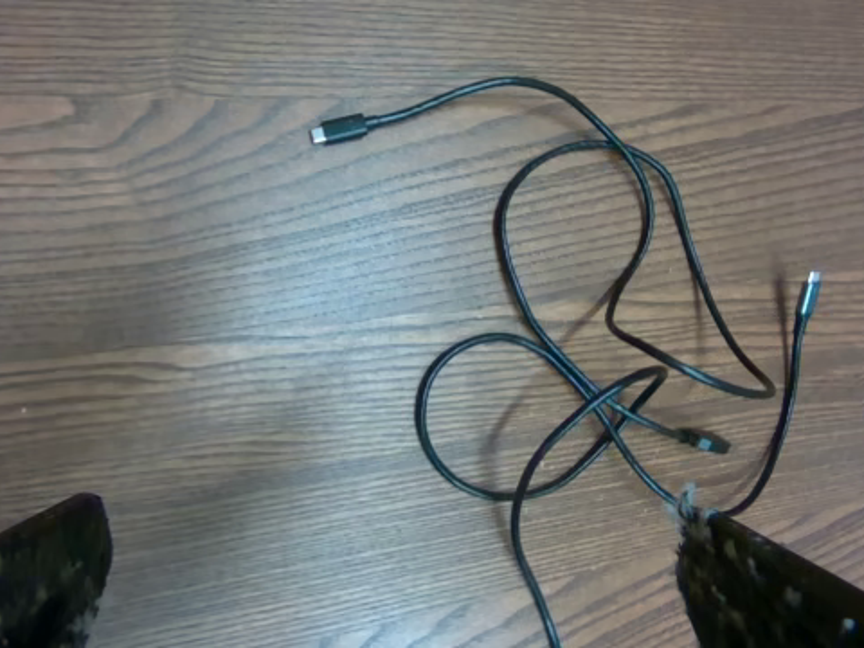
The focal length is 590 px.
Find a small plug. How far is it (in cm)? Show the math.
Position in the image: (342, 128)
Endpoints: (312, 137), (366, 123)
Size in pixels = sqrt((366 - 312)**2 + (137 - 123)**2) = 56 px
Actual size ~ 3.0 cm
Distance from the camera = focal length * actual size / size in pixels = 590 * 3.0 / 56 = 31.6 cm
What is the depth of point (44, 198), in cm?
27.3
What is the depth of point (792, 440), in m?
0.397
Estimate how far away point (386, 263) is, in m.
0.319
